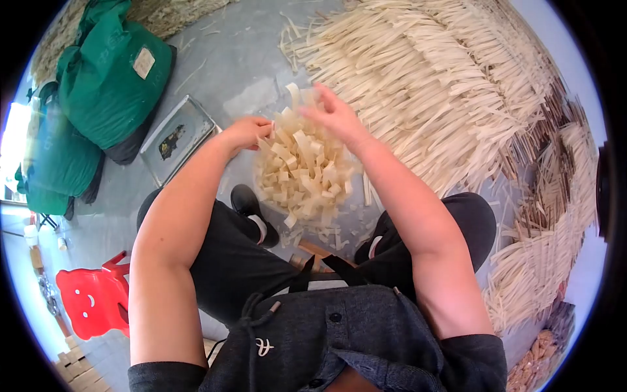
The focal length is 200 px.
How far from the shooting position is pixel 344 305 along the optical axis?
21.1 cm

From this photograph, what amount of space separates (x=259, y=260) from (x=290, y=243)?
1.201 ft

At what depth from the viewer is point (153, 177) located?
0.62 metres

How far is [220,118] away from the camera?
0.76 meters

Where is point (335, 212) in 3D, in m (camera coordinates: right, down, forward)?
(0.049, 0.036, 0.349)

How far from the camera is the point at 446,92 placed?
1.827ft

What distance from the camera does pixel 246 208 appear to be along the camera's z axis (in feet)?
2.05

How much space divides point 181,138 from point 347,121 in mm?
646

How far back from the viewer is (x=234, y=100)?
0.76m

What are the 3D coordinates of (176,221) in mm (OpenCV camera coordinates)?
(-158, 35, 204)

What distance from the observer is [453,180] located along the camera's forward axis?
2.161 feet

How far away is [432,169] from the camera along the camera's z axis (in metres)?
0.67

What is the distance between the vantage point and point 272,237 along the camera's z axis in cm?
67.6

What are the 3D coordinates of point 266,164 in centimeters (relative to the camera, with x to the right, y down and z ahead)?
(-8.3, -5.7, 39.8)

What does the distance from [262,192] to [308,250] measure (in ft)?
1.30

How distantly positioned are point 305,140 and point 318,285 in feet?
0.84
